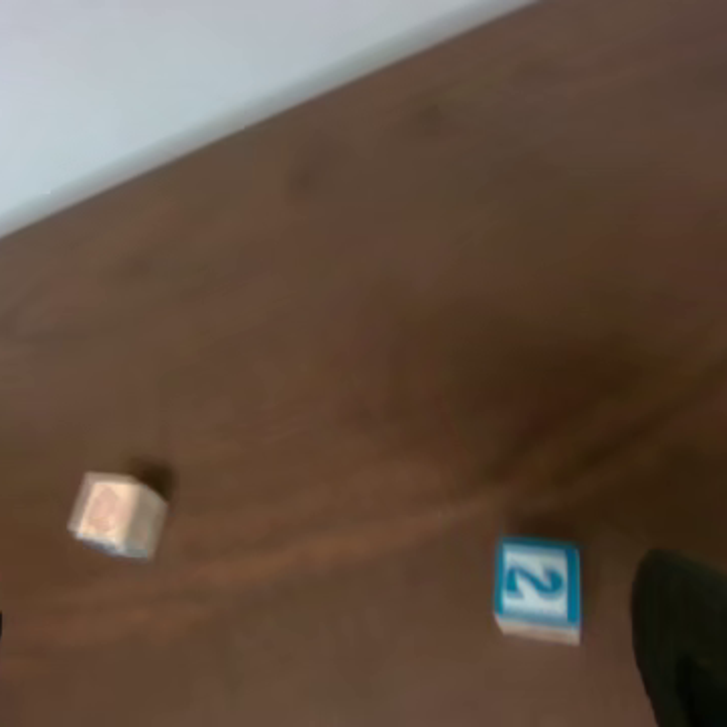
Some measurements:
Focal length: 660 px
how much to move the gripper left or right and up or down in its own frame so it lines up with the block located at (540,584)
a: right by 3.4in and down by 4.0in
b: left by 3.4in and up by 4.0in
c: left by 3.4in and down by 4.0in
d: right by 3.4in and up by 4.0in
a
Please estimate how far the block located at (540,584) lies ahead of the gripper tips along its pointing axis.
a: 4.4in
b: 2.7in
a
